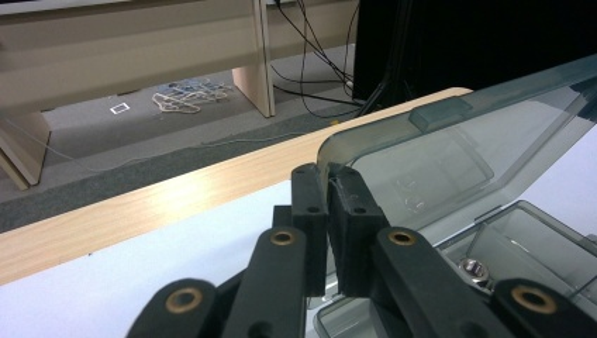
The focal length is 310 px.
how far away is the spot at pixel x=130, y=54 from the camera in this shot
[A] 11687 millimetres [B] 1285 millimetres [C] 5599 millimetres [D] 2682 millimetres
[B] 1285 millimetres
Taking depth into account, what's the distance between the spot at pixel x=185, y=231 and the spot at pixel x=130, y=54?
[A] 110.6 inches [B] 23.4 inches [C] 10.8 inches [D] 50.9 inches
[D] 50.9 inches
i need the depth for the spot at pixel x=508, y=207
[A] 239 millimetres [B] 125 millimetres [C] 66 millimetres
[A] 239 millimetres
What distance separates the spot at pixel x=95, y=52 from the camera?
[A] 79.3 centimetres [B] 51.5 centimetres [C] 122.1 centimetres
[C] 122.1 centimetres
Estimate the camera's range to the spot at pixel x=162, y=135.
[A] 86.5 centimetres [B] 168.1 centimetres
[B] 168.1 centimetres
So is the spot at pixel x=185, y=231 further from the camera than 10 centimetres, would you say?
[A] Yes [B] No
[A] Yes
